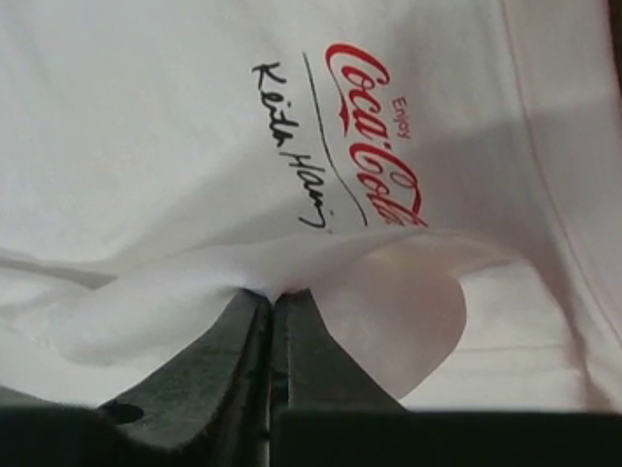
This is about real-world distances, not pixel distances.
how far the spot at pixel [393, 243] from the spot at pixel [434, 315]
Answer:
30 mm
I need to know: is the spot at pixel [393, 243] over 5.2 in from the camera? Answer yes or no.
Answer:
yes
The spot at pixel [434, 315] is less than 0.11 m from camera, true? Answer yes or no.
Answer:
no
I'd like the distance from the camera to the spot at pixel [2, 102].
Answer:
307 mm
